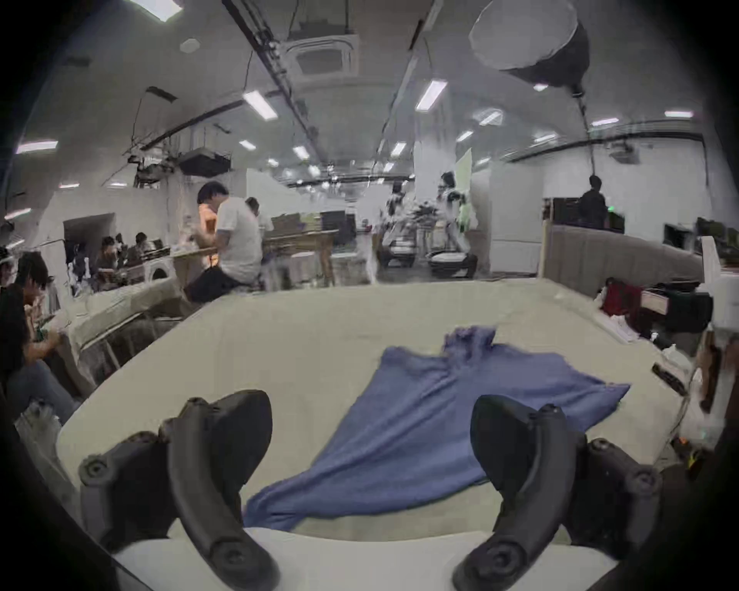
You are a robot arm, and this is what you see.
camera proximity pixel [275, 239] vs pixel [342, 461]: pixel [342, 461]
camera proximity pixel [388, 115] vs pixel [442, 228]: pixel [442, 228]
camera proximity pixel [446, 305] vs pixel [328, 364]: pixel [328, 364]
